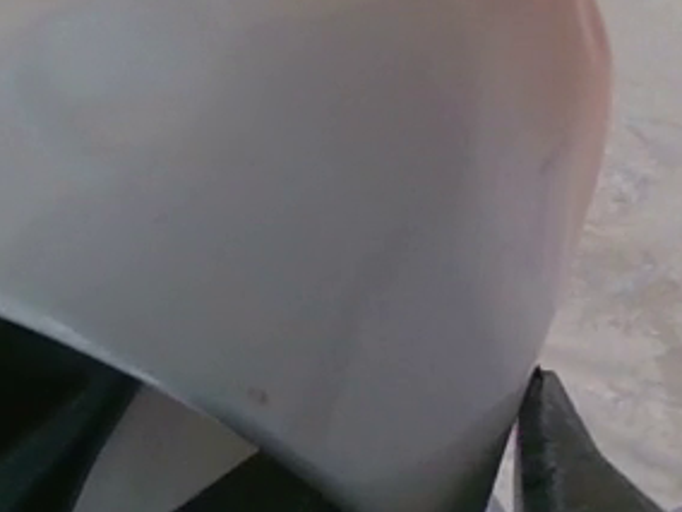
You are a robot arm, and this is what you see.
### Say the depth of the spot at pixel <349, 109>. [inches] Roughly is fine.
4 in or so.

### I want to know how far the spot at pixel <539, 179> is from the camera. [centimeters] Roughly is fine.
Somewhere near 13 cm.

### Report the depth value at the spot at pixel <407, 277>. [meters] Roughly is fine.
0.11 m from the camera.

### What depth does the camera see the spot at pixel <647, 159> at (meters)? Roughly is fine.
That's 0.36 m.

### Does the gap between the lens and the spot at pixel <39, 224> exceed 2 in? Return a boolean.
true

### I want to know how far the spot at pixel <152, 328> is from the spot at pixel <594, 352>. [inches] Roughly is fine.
Somewhere around 16 in.

